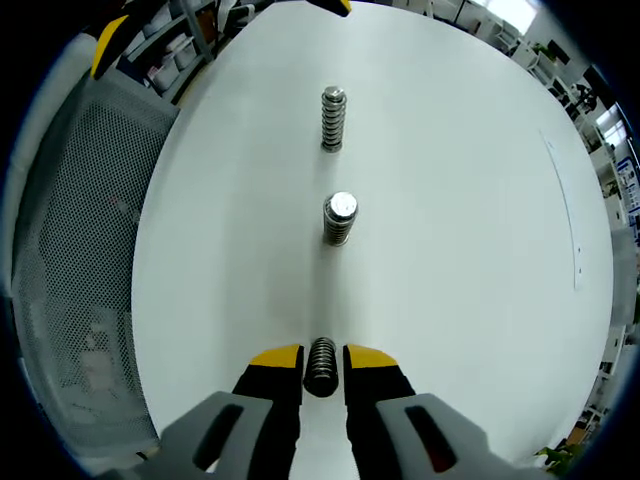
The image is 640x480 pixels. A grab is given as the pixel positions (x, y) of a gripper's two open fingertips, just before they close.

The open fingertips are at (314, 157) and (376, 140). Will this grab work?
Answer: No

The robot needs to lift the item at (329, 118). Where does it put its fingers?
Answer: [[309, 121], [357, 125]]

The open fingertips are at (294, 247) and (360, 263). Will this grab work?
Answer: No

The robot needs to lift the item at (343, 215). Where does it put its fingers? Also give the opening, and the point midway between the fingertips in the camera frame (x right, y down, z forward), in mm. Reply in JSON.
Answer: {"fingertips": [[304, 217], [368, 231]], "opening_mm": 38, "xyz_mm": [7, -13, 120]}

